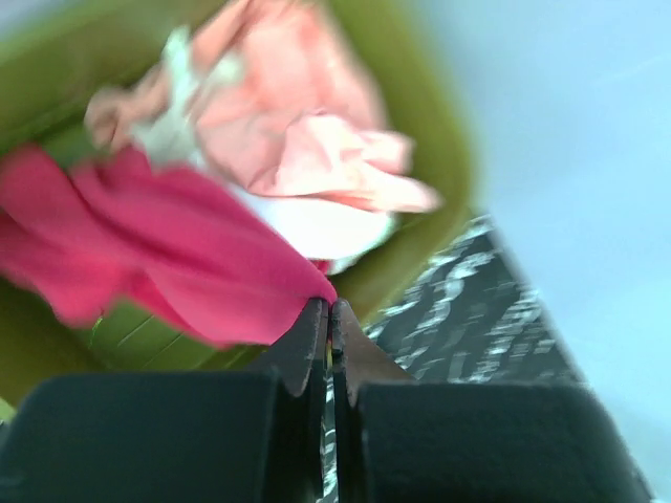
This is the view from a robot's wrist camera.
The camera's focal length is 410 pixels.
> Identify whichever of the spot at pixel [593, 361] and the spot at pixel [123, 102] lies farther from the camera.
the spot at pixel [593, 361]
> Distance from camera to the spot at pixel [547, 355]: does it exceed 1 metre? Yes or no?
no
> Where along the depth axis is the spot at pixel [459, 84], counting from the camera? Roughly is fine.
0.46 metres
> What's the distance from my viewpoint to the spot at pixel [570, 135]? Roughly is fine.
0.40 metres
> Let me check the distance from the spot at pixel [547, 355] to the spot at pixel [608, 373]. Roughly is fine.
0.09 metres
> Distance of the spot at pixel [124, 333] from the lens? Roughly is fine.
0.38 metres
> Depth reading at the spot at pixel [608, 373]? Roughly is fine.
0.65 metres
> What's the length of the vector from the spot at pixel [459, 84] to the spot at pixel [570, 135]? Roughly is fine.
0.13 metres
